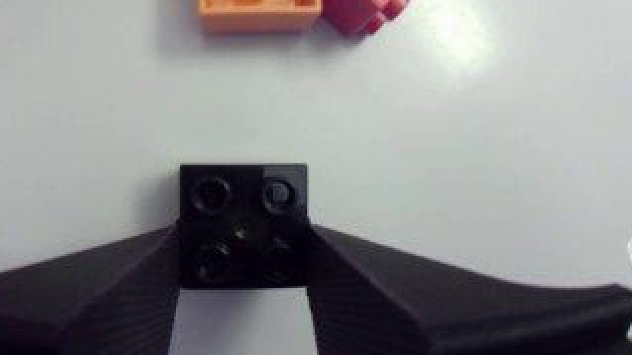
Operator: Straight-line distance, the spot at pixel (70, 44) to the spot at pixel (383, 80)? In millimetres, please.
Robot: 99 mm
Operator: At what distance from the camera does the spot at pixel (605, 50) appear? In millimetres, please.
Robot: 162 mm
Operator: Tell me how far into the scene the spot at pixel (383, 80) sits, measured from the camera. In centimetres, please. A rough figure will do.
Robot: 14 cm
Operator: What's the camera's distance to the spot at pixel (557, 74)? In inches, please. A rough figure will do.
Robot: 6 in
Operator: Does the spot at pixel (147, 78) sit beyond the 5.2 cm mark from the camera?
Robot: Yep
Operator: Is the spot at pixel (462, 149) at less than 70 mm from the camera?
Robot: Nope
